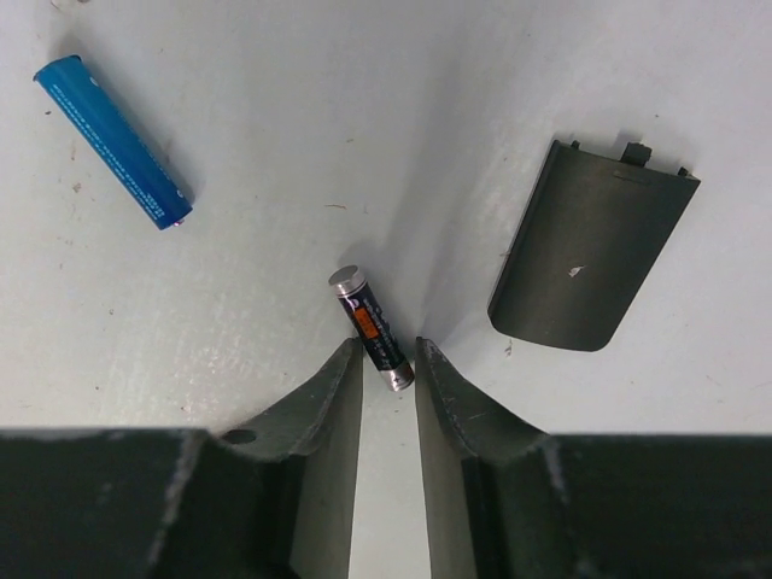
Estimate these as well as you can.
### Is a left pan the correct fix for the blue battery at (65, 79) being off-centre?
yes

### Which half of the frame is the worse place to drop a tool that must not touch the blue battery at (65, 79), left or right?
left

